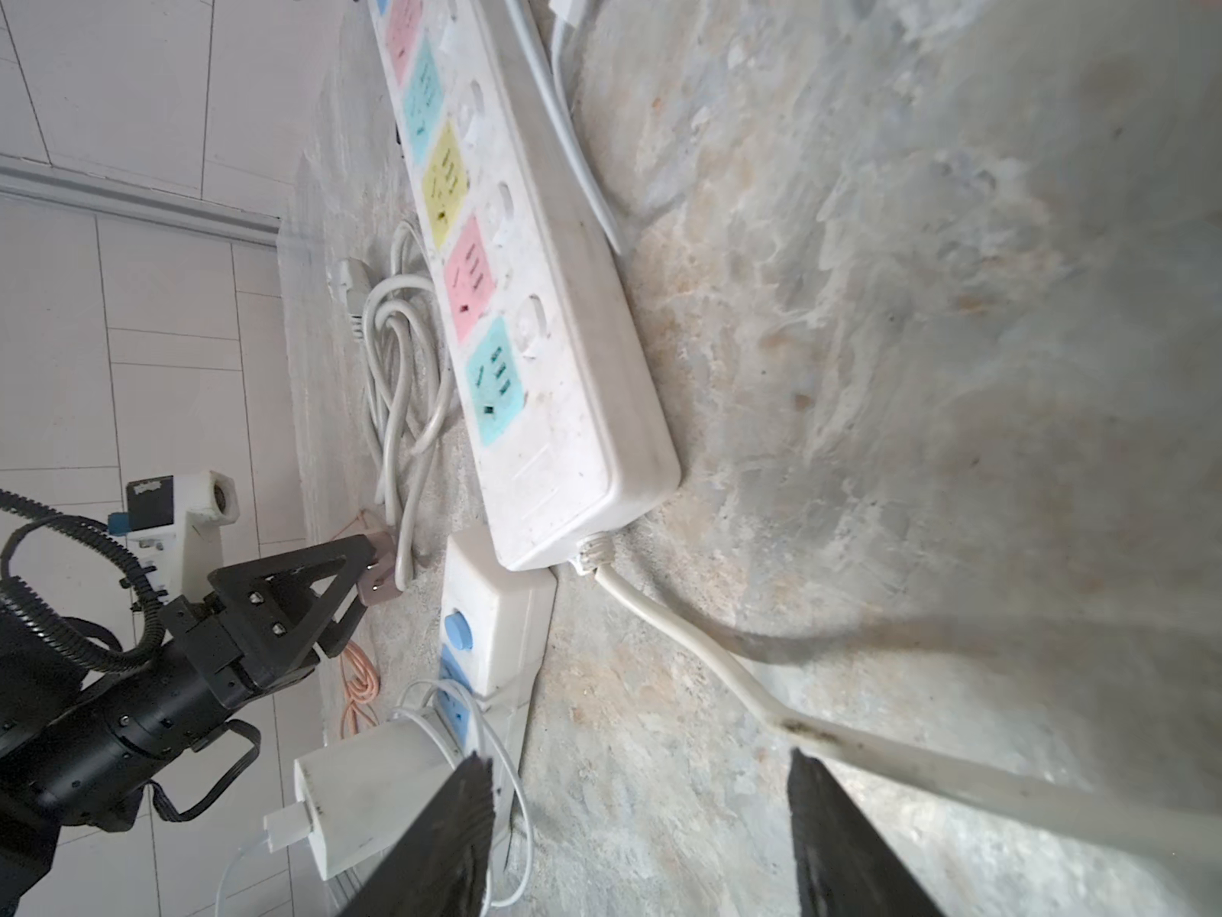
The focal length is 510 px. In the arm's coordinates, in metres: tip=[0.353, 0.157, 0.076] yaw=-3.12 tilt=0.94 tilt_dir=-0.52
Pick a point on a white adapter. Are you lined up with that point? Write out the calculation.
White adapter: pixel (560, 403)
Where the gripper would land, going straight down: (810, 692)
Gap right in the image: about -0.064 m
Gap up in the image: about 0.073 m
Image right, in the arm's axes = (cos(yaw), sin(yaw)) = (cos(-3.12), sin(-3.12)) = (-1.000, -0.022)
Image up, in the arm's axes = (-sin(yaw), cos(yaw)) = (0.022, -1.000)
Move = gap right * image right + gap up * image up = -0.064 * (-1.000, -0.022) + 0.073 * (0.022, -1.000) = (0.066, -0.072) m
Target = tip + move = (0.353, 0.157) + (0.066, -0.072) = (0.419, 0.085) m
Length of the move = sqrt(0.066^2 + (-0.072)^2) = 0.098 m
Lined up (within 0.02 m)? 0.098 >= 0.02, so no
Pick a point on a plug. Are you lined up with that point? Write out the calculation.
Plug: pixel (351, 284)
Where the gripper would land, going straight down: (810, 692)
Gap right in the image: about -0.317 m
Gap up in the image: about 0.173 m
Image right, in the arm's axes = (cos(yaw), sin(yaw)) = (cos(-3.12), sin(-3.12)) = (-1.000, -0.022)
Image up, in the arm's axes = (-sin(yaw), cos(yaw)) = (0.022, -1.000)
Move = gap right * image right + gap up * image up = -0.317 * (-1.000, -0.022) + 0.173 * (0.022, -1.000) = (0.321, -0.166) m
Target = tip + move = (0.353, 0.157) + (0.321, -0.166) = (0.674, -0.009) m
Length of the move = sqrt(0.321^2 + (-0.166)^2) = 0.361 m
Lined up (within 0.02 m)? 0.361 >= 0.02, so no
